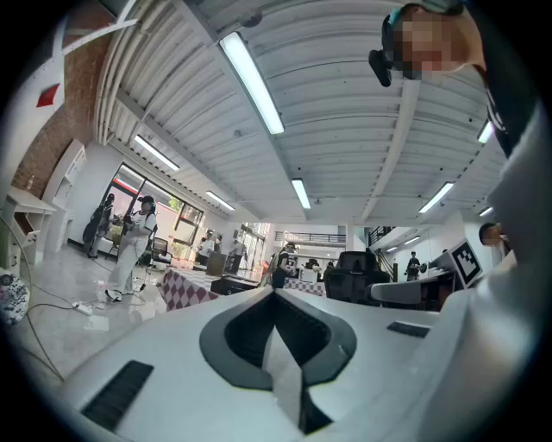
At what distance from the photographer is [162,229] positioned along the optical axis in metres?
3.427

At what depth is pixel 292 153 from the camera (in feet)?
7.516

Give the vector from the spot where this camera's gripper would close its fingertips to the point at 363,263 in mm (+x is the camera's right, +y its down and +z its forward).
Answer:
(676, 287, 773)

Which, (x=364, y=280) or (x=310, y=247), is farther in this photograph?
(x=310, y=247)

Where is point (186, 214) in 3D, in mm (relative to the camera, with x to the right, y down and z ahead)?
(-3274, -214, 4213)

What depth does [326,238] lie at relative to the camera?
4.149m

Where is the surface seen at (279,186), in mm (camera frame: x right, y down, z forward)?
(94, -917, 3402)

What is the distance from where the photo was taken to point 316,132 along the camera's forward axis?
1.775 meters

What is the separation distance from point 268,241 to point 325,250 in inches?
77.93

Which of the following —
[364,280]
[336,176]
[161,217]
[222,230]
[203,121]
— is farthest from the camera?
[222,230]

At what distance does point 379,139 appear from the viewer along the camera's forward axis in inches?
60.04

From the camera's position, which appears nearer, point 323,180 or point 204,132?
point 204,132

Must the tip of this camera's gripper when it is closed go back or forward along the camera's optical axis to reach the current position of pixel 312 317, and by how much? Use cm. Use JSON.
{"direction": "back", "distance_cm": 4.8}

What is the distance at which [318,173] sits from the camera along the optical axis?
2665mm

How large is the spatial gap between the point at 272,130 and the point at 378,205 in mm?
3486

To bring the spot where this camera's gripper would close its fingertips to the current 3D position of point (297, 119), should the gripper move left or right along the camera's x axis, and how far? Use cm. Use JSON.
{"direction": "right", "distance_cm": 31.1}

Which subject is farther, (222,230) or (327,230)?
(222,230)

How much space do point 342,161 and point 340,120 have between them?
2.769 ft

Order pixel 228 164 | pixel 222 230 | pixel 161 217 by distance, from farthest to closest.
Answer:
pixel 222 230, pixel 161 217, pixel 228 164

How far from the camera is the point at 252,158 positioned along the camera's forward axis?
2597 mm

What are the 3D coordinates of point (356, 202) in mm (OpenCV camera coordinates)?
(2275, -509, 3335)

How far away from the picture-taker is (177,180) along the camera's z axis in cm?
392.3

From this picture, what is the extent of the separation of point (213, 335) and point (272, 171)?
3095 mm

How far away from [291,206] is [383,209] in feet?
9.478

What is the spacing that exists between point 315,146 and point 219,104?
1700 mm

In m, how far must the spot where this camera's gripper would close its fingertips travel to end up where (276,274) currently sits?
2.737

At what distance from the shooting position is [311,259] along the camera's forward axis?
3884mm
